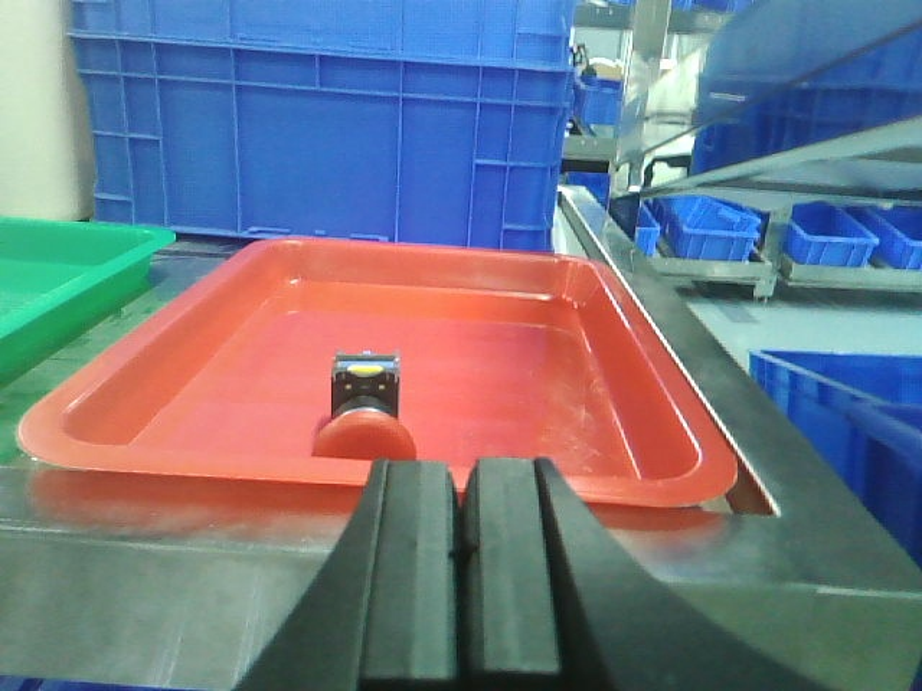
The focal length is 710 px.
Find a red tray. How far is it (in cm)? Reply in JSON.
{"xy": [476, 362], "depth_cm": 41.8}
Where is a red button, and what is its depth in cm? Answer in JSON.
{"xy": [368, 416], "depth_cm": 26.8}
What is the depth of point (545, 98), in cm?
58.6
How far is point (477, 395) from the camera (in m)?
0.377
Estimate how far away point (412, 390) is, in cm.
37.8
